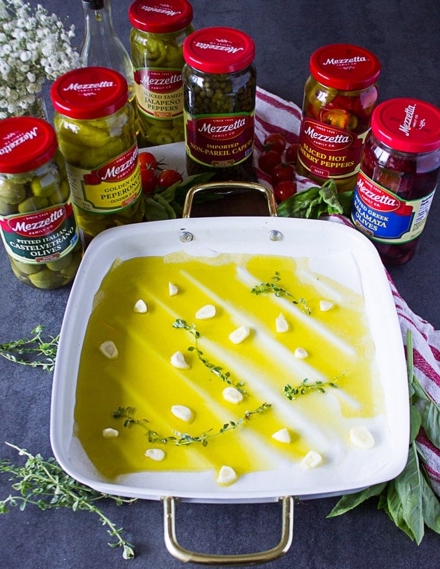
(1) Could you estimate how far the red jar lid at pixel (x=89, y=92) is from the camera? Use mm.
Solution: 853
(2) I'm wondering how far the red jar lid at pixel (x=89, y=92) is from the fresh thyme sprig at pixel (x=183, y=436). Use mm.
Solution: 319
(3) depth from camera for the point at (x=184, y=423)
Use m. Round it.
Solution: 0.82
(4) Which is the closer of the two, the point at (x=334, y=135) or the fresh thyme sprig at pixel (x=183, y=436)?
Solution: fresh thyme sprig at pixel (x=183, y=436)
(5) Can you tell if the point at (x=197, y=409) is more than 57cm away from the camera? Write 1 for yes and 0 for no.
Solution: 1
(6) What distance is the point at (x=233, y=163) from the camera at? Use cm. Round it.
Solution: 98
